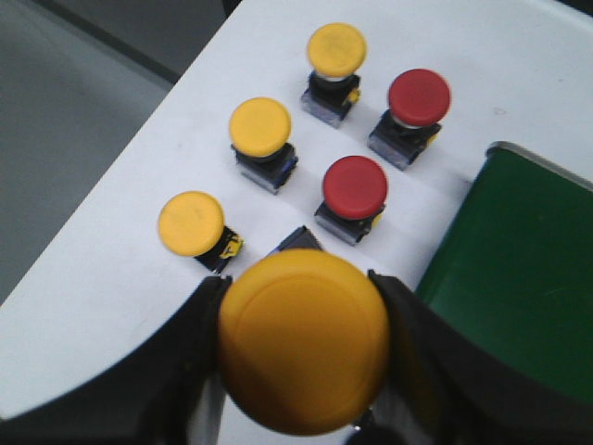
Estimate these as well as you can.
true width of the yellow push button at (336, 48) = 4 cm
